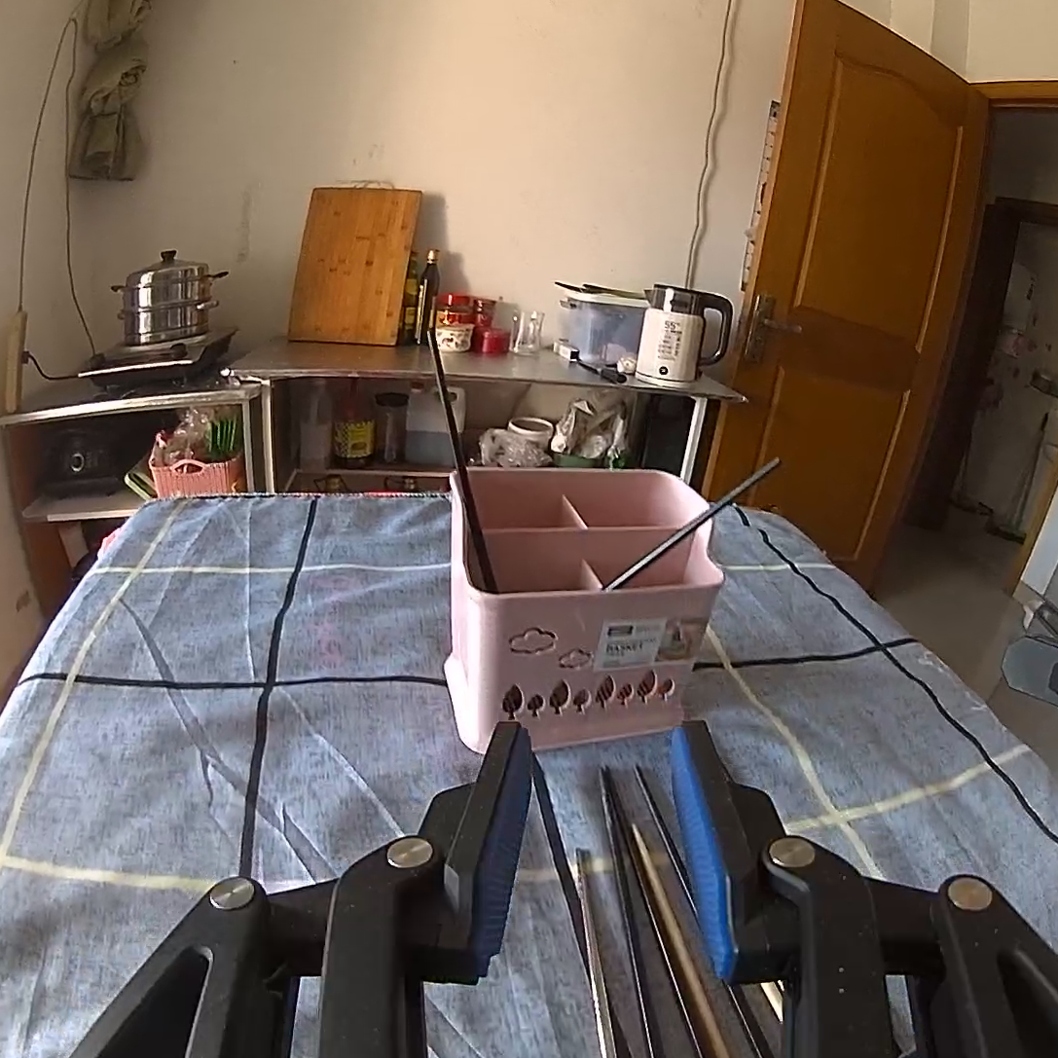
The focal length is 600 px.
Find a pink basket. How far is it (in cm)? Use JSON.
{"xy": [562, 656], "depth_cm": 32.5}
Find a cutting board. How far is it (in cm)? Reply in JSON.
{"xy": [356, 242], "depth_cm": 128.5}
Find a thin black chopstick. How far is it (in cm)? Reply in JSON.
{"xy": [740, 1003], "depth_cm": 22.0}
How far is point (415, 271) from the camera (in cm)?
138.9
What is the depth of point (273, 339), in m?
1.37
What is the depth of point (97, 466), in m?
1.04
